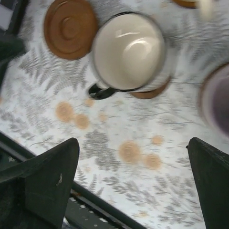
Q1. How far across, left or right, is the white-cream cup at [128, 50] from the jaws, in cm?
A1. 0.7 cm to the left.

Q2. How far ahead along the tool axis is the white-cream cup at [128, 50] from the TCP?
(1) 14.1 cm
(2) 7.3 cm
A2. 1

